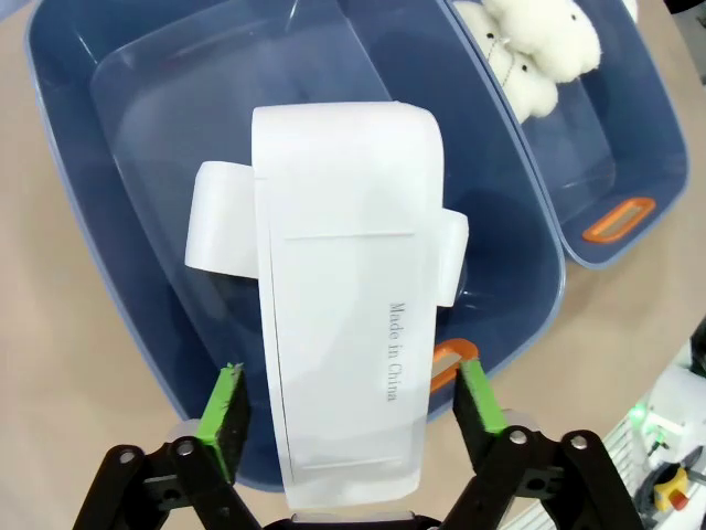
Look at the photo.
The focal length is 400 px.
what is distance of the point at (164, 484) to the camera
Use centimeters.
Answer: about 8.8 centimeters
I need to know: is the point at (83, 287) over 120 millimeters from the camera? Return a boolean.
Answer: true
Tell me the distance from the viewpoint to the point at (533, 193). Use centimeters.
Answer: about 19.0 centimeters
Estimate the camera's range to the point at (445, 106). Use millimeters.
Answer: about 215 millimeters
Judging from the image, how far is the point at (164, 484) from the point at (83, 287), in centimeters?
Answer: about 18.1 centimeters
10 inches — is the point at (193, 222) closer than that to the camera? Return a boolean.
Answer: true
